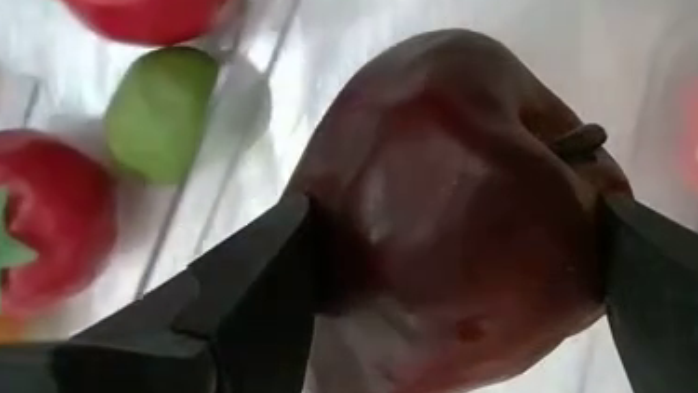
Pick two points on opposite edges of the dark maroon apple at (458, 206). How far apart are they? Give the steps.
Actual size ≈ 6.2 cm
Edges: (444, 30), (474, 388)
Size in pixels = sqrt((474 - 444)^2 + (388 - 30)^2) = 359 px
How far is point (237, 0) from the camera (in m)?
0.257
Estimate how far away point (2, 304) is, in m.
0.205
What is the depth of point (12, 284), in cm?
20.3
